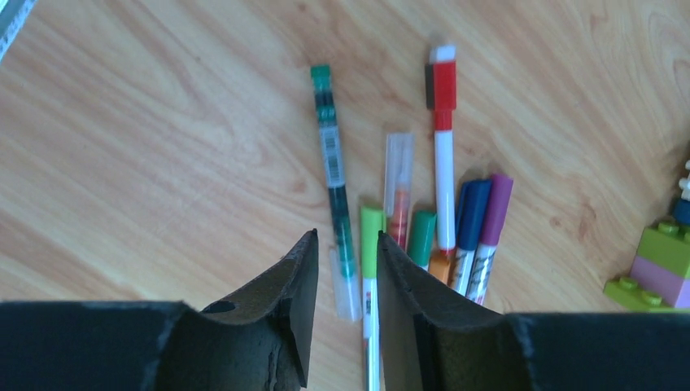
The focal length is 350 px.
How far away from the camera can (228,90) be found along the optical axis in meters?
0.170

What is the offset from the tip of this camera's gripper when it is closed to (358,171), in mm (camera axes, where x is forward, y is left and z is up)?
(40, -5, 32)

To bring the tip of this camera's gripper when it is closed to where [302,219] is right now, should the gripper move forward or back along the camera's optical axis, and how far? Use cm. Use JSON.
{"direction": "forward", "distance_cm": 4.5}

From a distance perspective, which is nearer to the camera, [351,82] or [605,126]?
[351,82]

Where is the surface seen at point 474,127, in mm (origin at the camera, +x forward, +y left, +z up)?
(190, -67, 38)

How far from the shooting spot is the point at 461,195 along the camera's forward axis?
196 millimetres

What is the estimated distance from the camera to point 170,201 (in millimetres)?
183

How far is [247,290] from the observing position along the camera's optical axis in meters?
0.086

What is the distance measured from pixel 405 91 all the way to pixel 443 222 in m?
0.074

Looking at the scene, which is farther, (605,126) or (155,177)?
(605,126)

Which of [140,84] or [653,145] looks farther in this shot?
[653,145]

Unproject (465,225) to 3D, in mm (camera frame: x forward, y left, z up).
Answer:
(197, -64, -15)

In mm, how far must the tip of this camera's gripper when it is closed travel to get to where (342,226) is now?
40

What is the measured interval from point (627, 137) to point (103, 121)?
0.925 feet

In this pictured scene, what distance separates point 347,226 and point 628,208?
0.579 ft

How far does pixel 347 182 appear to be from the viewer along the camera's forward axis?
19.0 cm

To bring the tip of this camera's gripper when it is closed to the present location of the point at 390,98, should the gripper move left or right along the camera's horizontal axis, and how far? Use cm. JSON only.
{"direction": "right", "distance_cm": 2.1}

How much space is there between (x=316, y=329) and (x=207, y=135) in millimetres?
130

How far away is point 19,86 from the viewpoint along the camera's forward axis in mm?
159

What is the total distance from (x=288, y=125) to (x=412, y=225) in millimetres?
87

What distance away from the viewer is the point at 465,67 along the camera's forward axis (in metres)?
0.179

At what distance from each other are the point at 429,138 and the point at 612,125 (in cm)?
10.8

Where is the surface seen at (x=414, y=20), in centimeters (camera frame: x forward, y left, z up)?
(17.0, -3.1, 8.6)

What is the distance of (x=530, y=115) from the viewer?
7.53 inches

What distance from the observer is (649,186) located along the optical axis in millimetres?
213
